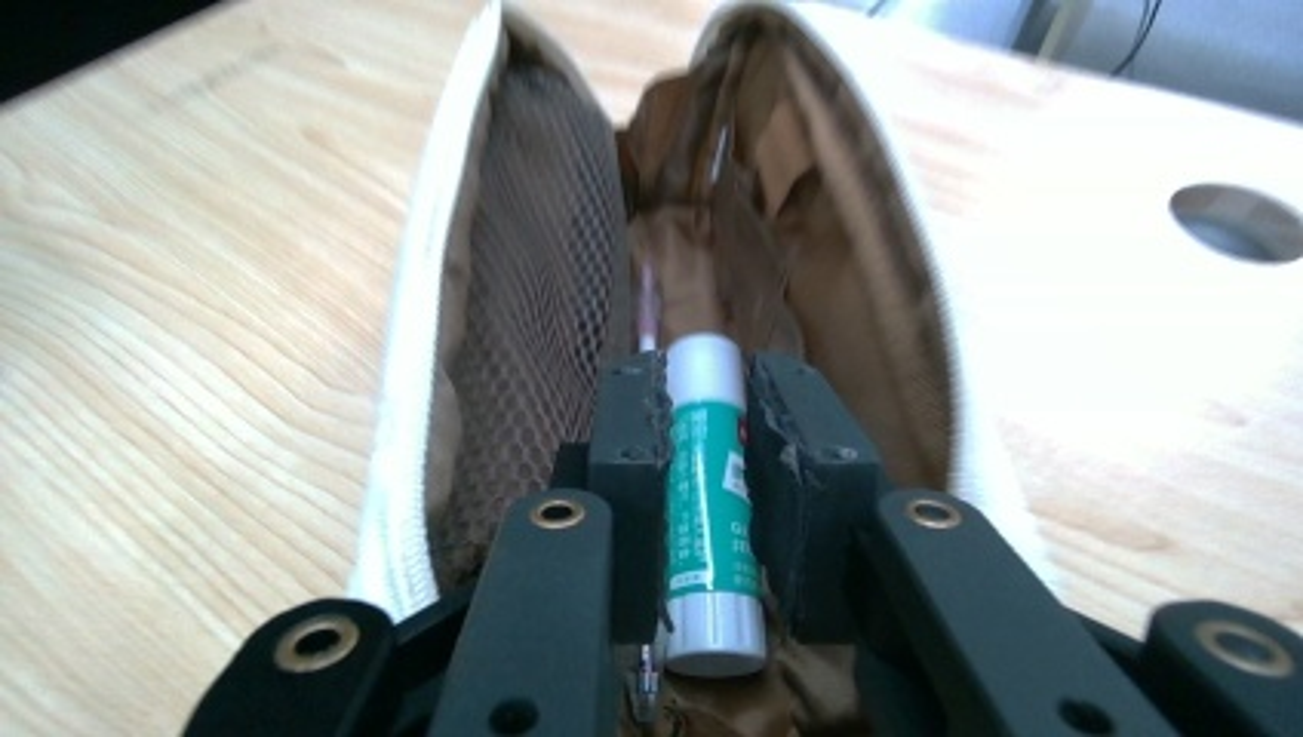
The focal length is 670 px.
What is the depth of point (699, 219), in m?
0.261
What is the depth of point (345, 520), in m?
0.206
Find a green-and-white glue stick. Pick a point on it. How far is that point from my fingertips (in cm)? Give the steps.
Where the fingertips would meet: pixel (702, 406), depth ≈ 11.2 cm
Green-and-white glue stick: pixel (708, 495), depth ≈ 17.4 cm
Ahead = object depth − fingertip depth = 17.4 − 11.2 = 6.2 cm
Right of the fingertips ≈ 0.6 cm
Down from the fingertips ≈ 2.7 cm
Distance = √(ahead² + right² + down²) = √(6.2² + 0.6² + 2.7²) = 6.8 cm
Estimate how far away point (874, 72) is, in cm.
34.8
